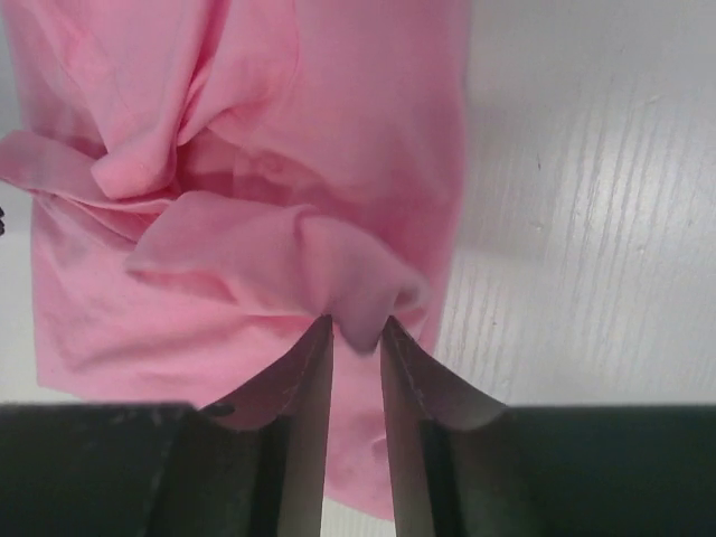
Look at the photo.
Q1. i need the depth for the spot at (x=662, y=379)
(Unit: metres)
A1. 0.192

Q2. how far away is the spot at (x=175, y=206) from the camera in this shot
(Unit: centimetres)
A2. 19.4

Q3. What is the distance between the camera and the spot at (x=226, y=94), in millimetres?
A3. 182

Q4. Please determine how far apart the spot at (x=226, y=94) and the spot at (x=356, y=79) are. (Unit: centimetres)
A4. 5.4

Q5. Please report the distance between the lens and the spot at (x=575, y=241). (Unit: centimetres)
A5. 18.7

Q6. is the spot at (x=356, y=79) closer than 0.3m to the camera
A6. yes

